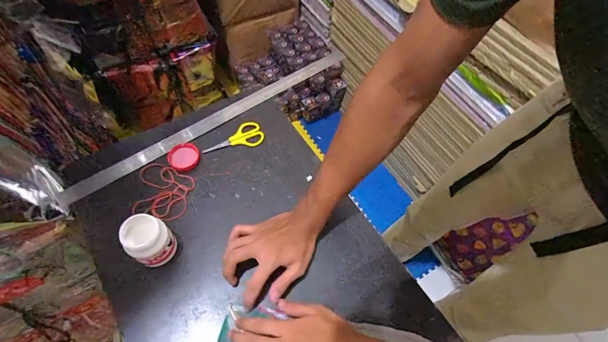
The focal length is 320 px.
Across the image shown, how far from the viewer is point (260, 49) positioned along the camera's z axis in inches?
57.83

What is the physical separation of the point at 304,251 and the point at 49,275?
48.2cm

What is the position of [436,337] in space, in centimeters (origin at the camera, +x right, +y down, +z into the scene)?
(18.7, 23.6, 45.3)

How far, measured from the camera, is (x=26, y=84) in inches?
27.25

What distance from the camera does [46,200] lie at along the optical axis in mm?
513

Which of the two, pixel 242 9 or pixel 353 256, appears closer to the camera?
pixel 353 256

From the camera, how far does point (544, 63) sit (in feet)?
2.275

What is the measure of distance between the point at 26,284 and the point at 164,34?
2.792 ft

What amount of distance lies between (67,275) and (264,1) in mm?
1162

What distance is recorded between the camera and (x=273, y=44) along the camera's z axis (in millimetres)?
1398

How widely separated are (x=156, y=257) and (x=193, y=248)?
0.065 metres

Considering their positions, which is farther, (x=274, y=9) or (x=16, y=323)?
(x=274, y=9)

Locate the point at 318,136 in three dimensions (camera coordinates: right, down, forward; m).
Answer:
(0.066, -0.156, 1.433)

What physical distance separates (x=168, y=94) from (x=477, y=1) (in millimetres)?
1225

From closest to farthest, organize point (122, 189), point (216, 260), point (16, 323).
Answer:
point (216, 260) → point (122, 189) → point (16, 323)

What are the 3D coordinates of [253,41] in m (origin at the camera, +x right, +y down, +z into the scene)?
(-0.226, -0.576, 1.426)

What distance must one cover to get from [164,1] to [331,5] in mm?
606

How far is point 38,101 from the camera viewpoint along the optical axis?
719mm

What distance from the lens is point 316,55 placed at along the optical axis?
136.0 centimetres

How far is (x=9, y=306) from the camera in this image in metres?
0.582

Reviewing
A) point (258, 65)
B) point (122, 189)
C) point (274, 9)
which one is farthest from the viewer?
point (258, 65)

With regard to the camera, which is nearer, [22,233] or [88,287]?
[22,233]

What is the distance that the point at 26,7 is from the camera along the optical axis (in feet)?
2.556
